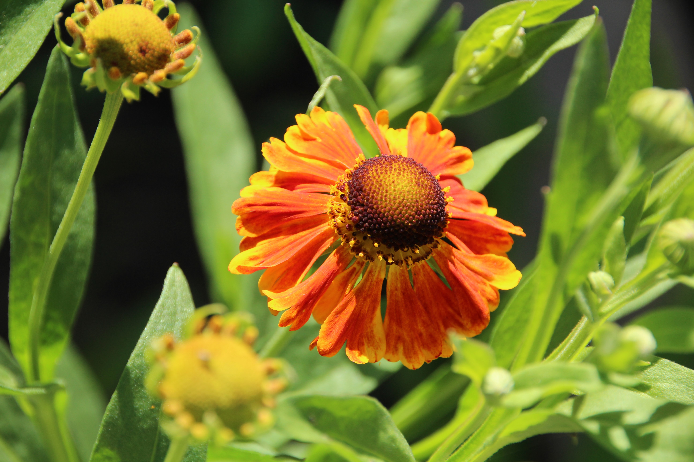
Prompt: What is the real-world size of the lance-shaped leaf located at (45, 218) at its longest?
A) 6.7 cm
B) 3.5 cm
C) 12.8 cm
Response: A)

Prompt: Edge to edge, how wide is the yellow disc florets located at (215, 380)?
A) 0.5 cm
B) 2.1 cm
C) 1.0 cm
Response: B)

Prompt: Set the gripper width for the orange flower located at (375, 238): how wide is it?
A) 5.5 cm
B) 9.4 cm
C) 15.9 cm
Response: A)

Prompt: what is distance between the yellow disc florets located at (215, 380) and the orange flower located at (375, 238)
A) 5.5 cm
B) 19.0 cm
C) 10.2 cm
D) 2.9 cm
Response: A)

